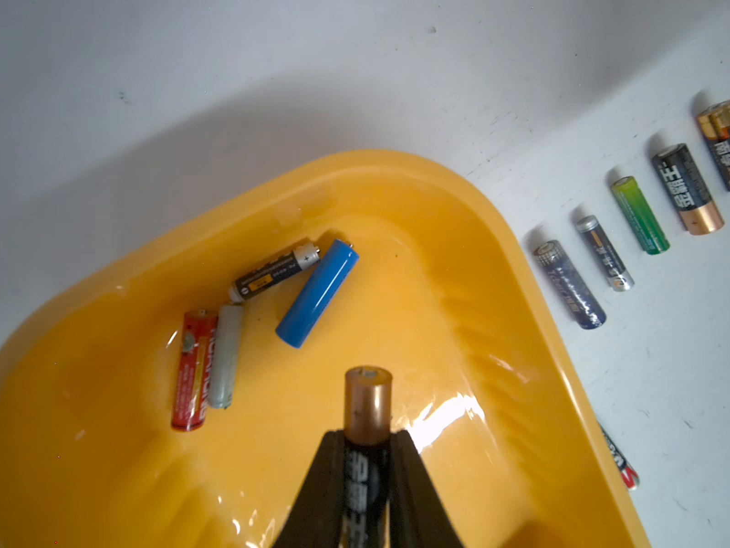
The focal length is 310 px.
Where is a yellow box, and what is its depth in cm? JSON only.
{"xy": [503, 274], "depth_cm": 11.1}
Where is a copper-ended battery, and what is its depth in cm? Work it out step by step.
Pixel: (367, 398)
Edge pixels: (344, 405), (391, 406)
Span in the image = √((391 - 344)² + (406 - 405)²) = 47 px
Real span ≈ 1.3 cm
Distance from the camera = focal length × real span / span in the image = 310 × 1.3 / 47 = 8.6 cm
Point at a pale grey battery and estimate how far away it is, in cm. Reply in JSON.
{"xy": [225, 355], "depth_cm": 13.7}
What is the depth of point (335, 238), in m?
0.148
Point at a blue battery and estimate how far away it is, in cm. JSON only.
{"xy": [318, 292], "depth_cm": 13.7}
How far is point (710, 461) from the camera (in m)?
0.187
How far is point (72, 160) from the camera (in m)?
0.135
